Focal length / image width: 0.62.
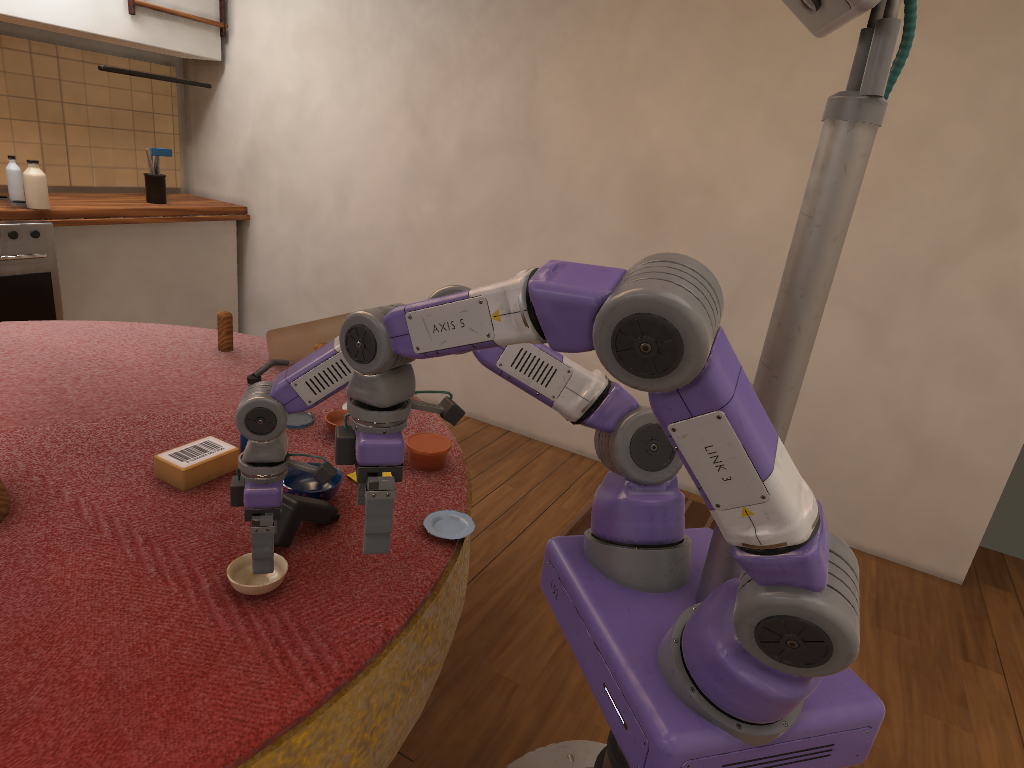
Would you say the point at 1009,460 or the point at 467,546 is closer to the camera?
the point at 467,546

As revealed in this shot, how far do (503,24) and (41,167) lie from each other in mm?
2610

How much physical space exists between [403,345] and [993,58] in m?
2.59

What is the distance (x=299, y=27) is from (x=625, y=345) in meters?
3.81

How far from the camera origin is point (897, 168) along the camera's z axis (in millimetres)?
2410

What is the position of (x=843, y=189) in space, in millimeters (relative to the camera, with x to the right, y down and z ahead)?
(340, -200, 660)

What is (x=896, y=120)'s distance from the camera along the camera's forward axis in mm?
2375

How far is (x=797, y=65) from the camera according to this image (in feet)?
8.14

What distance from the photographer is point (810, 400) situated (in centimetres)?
275.6

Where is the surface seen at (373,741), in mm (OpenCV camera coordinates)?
(-207, 535, 962)

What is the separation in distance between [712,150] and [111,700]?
270.2 centimetres

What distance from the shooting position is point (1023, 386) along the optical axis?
238.8 centimetres

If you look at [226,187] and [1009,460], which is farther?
[226,187]

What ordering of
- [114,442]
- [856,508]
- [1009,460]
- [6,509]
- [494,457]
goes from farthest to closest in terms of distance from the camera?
[494,457] > [856,508] > [1009,460] > [114,442] > [6,509]

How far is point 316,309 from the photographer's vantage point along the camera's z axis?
401.2cm

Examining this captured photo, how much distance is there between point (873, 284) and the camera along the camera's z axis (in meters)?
2.54

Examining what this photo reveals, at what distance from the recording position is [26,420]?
1.43m

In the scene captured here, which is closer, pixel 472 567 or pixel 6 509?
pixel 6 509

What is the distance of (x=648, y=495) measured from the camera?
35.41 inches

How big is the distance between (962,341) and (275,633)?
260.5 centimetres

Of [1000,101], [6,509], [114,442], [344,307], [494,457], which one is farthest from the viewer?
[344,307]

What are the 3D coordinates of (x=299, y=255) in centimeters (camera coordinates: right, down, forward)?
(-131.2, -79.3, 396.9)

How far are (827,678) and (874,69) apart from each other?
2.195 feet
